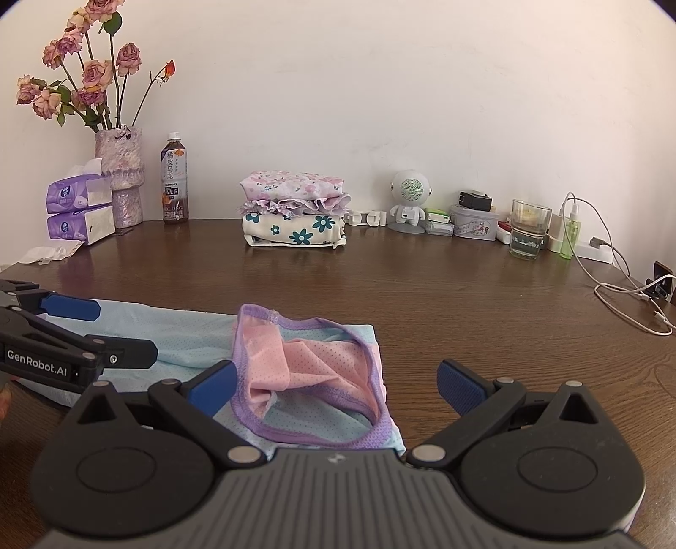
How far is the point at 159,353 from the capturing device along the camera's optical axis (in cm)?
21.5

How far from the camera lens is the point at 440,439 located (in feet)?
0.202

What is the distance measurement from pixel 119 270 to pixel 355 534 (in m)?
0.490

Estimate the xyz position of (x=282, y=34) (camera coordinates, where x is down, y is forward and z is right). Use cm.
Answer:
(-56.9, 54.0, -12.4)

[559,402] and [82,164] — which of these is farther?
[82,164]

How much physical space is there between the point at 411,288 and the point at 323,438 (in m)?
0.259

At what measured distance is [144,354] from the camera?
0.548 ft

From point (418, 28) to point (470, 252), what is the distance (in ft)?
1.763

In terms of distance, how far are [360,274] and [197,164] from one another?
1.684 feet

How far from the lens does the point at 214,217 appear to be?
2.323ft

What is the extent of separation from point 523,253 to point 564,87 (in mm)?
528

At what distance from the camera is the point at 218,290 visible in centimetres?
35.1

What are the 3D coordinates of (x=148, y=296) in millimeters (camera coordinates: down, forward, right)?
(12, 325, -223)

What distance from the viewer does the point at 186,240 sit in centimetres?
53.6

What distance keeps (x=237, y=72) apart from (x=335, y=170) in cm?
33.5

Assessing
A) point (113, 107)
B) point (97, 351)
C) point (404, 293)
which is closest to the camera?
point (97, 351)

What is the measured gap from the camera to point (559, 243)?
599 mm

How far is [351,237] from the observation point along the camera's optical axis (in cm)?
58.8

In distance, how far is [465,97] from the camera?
1.960 ft

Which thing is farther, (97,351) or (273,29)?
(273,29)

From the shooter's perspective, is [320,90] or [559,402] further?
[320,90]

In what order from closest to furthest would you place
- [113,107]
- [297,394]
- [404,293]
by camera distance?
[297,394] < [404,293] < [113,107]

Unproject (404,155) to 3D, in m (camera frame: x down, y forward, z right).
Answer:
(-0.295, 0.659, 0.149)
